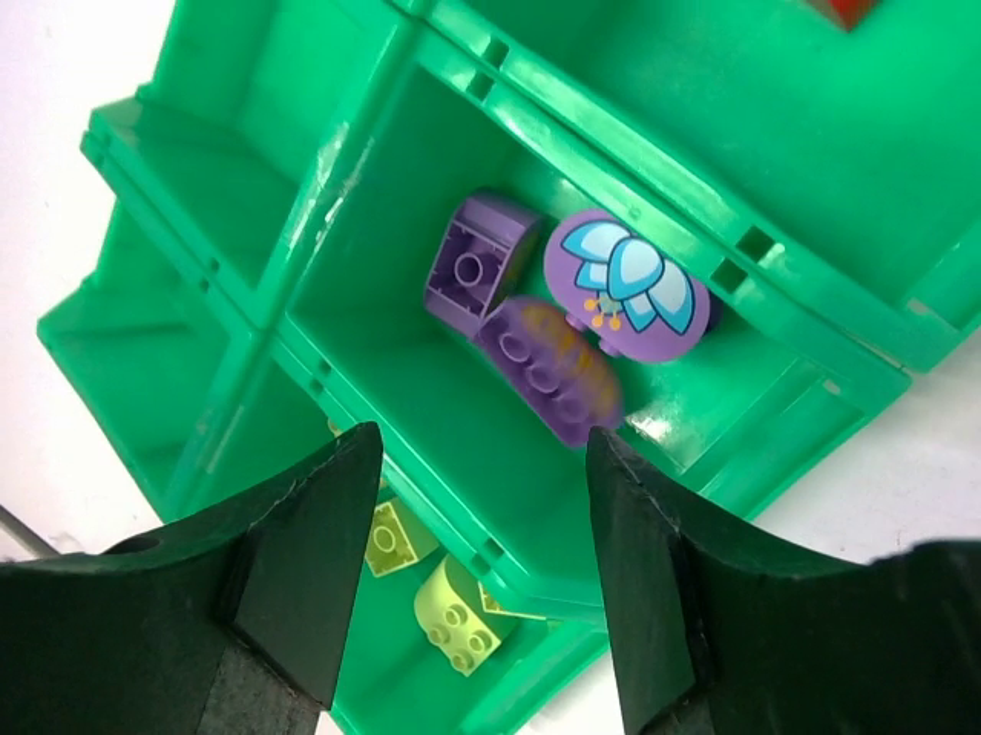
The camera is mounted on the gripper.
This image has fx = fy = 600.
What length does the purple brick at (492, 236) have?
That's around 5.7 centimeters.
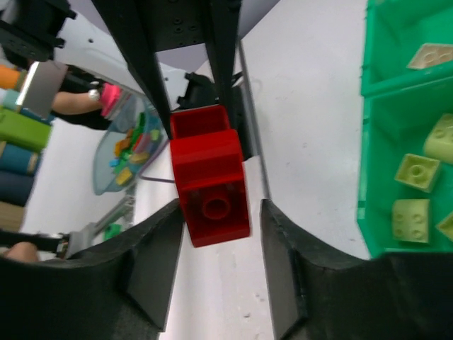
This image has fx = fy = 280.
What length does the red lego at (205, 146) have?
That's around 7.8 centimeters.
